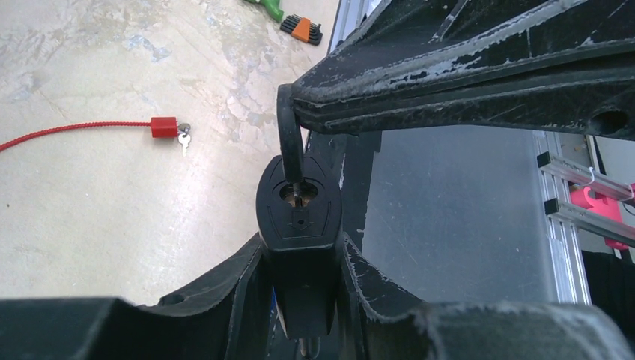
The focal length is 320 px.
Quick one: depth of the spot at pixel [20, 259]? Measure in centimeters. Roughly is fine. Its depth is about 33 centimeters.
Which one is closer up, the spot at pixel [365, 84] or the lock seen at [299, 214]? That would be the spot at pixel [365, 84].
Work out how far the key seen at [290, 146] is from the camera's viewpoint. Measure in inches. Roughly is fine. The depth is 4 inches.
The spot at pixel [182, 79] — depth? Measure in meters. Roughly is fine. About 0.47 meters.
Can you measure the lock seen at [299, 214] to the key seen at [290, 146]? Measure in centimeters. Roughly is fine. They're about 2 centimeters apart.
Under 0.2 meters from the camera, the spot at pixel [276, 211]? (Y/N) Y
